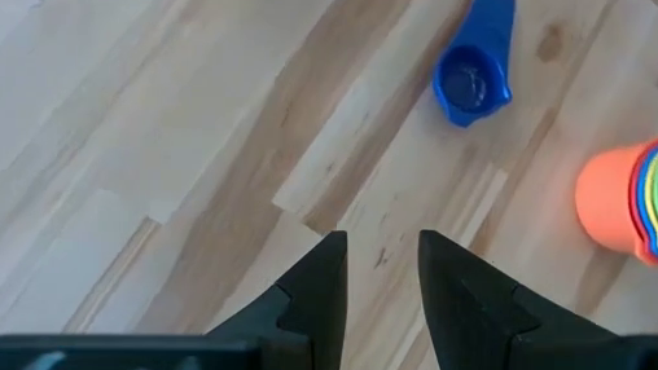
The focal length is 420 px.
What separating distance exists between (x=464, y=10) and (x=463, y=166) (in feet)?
0.382

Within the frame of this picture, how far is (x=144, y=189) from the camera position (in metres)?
0.255

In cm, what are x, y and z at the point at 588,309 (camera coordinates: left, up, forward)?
(-19.9, -9.6, 31.0)

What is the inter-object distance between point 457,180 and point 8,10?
297 mm

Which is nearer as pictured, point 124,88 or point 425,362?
point 124,88

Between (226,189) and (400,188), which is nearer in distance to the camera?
(226,189)

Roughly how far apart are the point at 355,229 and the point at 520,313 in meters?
0.216

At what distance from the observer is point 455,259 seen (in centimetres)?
8.6

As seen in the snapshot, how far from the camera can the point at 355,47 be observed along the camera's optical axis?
286 mm

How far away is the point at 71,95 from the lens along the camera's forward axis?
0.251 m

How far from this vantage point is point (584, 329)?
59mm

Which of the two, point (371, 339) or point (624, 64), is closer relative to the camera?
point (371, 339)

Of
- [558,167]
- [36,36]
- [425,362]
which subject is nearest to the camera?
[36,36]

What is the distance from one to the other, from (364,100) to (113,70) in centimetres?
15.7

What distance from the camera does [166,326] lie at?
25.4 cm

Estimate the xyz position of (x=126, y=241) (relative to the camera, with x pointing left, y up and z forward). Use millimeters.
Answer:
(119, -33, 252)

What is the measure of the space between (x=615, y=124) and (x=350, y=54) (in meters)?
0.225

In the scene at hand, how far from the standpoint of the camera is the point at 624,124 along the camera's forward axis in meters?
0.327

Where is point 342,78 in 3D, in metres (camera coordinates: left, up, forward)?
(-0.010, 0.072, 0.283)

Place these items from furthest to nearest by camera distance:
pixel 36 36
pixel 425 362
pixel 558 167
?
pixel 558 167
pixel 425 362
pixel 36 36

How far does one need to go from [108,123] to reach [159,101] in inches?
1.26

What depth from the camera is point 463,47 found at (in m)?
0.280

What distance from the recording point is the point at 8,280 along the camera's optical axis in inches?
9.43
